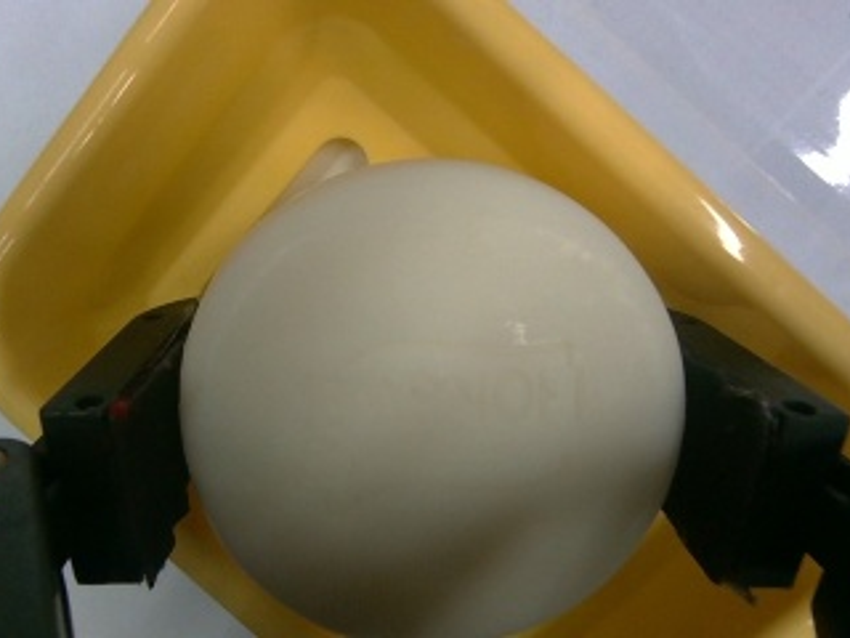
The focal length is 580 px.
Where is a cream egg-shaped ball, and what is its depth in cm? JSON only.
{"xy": [431, 408], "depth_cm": 6.8}
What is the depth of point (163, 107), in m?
0.087
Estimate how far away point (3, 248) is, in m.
0.081
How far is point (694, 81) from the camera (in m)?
0.106
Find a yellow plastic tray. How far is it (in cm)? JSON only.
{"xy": [240, 81], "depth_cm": 10.1}
